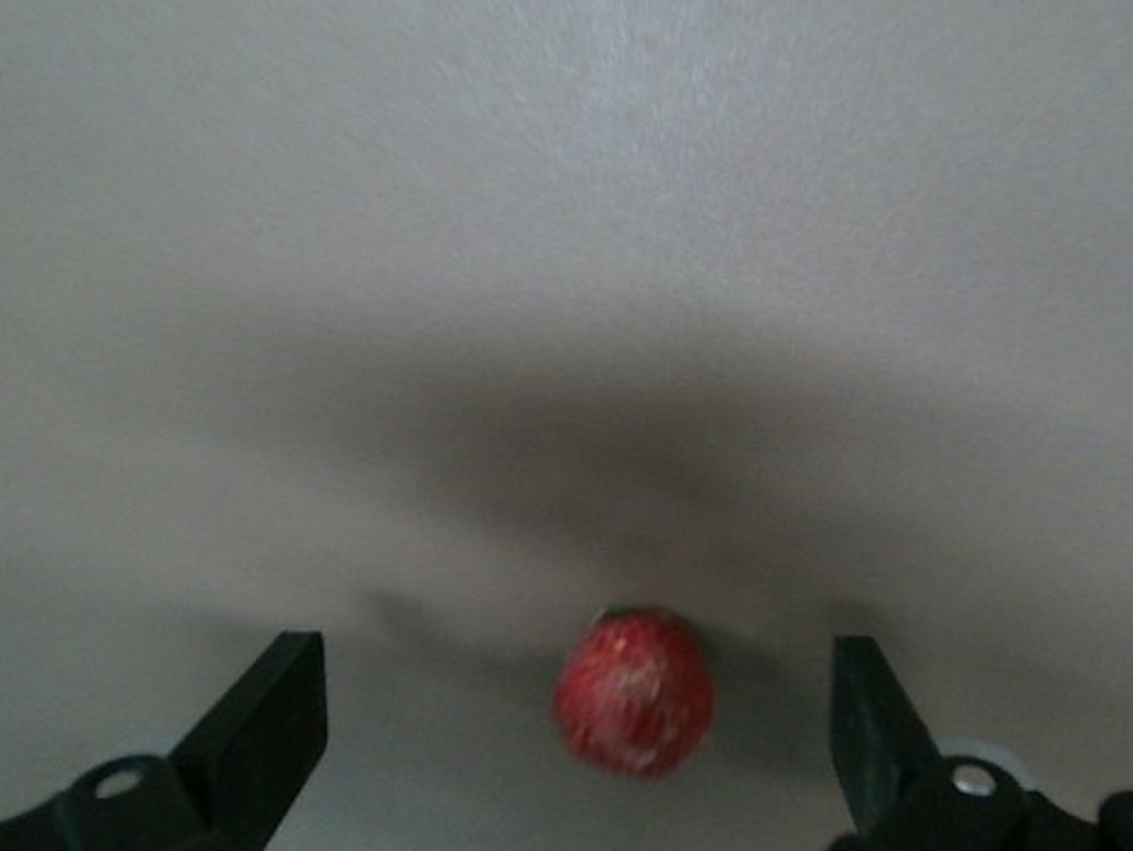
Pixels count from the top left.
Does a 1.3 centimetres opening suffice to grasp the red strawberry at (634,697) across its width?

no

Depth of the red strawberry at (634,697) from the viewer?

Its depth is about 0.16 metres.

